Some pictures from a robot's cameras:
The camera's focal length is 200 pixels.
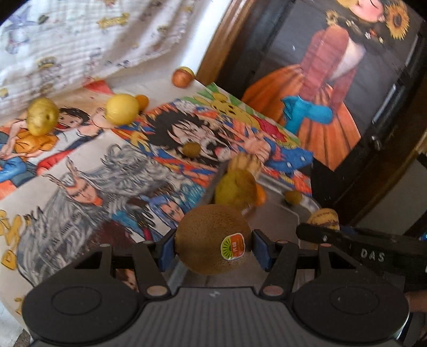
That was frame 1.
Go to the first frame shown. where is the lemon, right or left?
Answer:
left
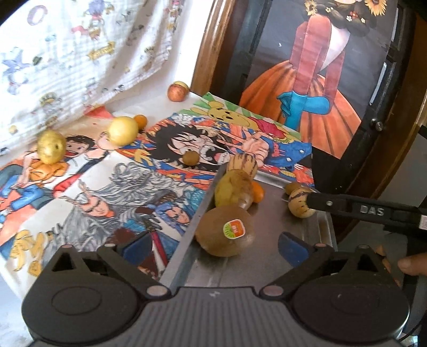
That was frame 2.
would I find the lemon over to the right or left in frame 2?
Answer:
left
